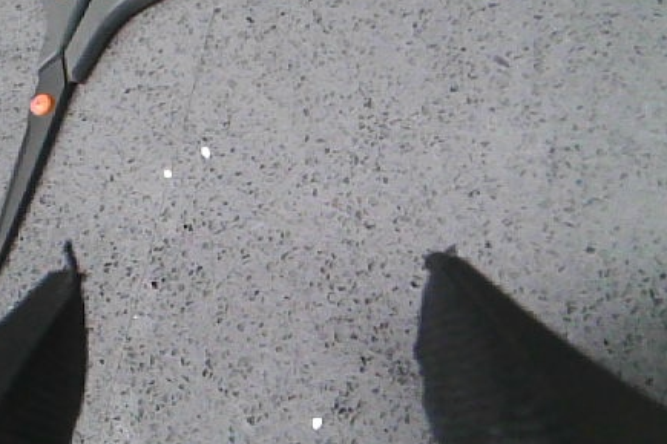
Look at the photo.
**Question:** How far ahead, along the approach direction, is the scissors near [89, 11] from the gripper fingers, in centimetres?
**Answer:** 23.9 centimetres

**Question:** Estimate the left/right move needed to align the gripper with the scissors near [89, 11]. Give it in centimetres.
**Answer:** 7.3 centimetres to the left

